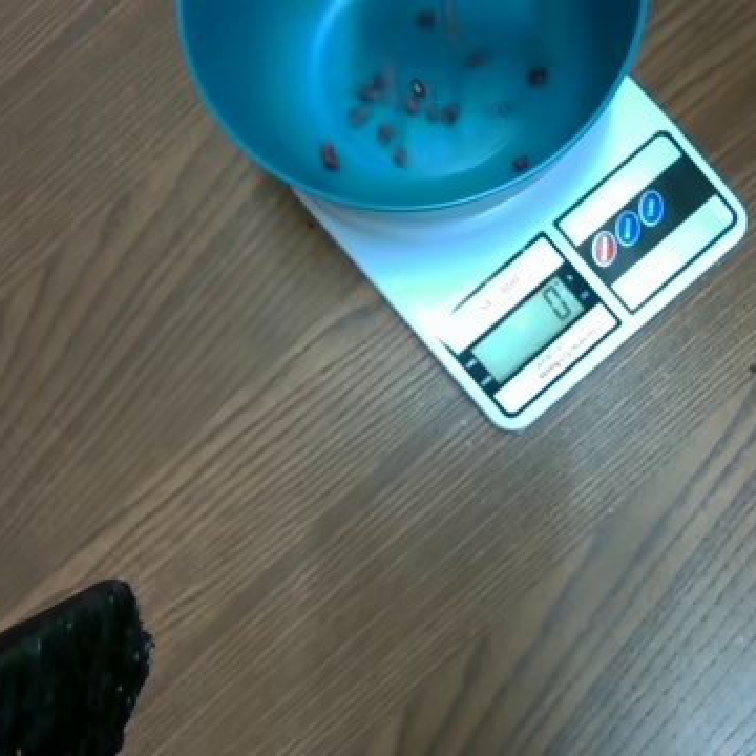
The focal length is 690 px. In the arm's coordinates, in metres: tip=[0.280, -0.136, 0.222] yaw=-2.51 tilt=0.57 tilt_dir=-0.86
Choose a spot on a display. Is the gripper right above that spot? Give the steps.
Display: at (542, 318)
Where the gripper would land: (499, 503)
Offset right in the image ≈ 0.020 m
Offset up in the image ≈ 0.085 m
Image right, in the arm's axes = (cos(yaw), sin(yaw)) = (cos(-2.51), sin(-2.51)) = (-0.807, -0.590)
Image up, in the arm's axes = (-sin(yaw), cos(yaw)) = (0.590, -0.807)
Move = offset right × image right + offset up × image up = 0.020 × (-0.807, -0.590) + 0.085 × (0.590, -0.807) = (0.034, -0.080) m
Goal = tip + move = (0.280, -0.136) + (0.034, -0.080) = (0.314, -0.216) m
Length of the move = √(0.034² + (-0.080)²) = 0.087 m
Lined up (within 0.02 m)? 0.087 ≥ 0.02, so no
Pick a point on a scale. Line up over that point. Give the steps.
Scale: at (523, 276)
Where the gripper would land: (499, 503)
Offset right in the image ≈ 0.012 m
Offset up in the image ≈ 0.104 m
Image right, in the arm's axes = (cos(yaw), sin(yaw)) = (cos(-2.51), sin(-2.51)) = (-0.807, -0.590)
Image up, in the arm's axes = (-sin(yaw), cos(yaw)) = (0.590, -0.807)
Move = offset right × image right + offset up × image up = 0.012 × (-0.807, -0.590) + 0.104 × (0.590, -0.807) = (0.052, -0.091) m
Goal = tip + move = (0.280, -0.136) + (0.052, -0.091) = (0.332, -0.227) m
Length of the move = √(0.052² + (-0.091)²) = 0.105 m
Lined up to begin with (within 0.02 m)? 0.105 ≥ 0.02, so no
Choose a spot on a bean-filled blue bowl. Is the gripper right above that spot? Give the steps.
Bean-filled blue bowl: at (402, 103)
Where the gripper would land: (499, 503)
Offset right in the image ≈ -0.044 m
Offset up in the image ≈ 0.179 m
Image right, in the arm's axes = (cos(yaw), sin(yaw)) = (cos(-2.51), sin(-2.51)) = (-0.807, -0.590)
Image up, in the arm's axes = (-sin(yaw), cos(yaw)) = (0.590, -0.807)
Move = offset right × image right + offset up × image up = -0.044 × (-0.807, -0.590) + 0.179 × (0.590, -0.807) = (0.141, -0.118) m
Goal = tip + move = (0.280, -0.136) + (0.141, -0.118) = (0.421, -0.254) m
Length of the move = √(0.141² + (-0.118)²) = 0.184 m
Lined up (within 0.02 m)? 0.184 ≥ 0.02, so no
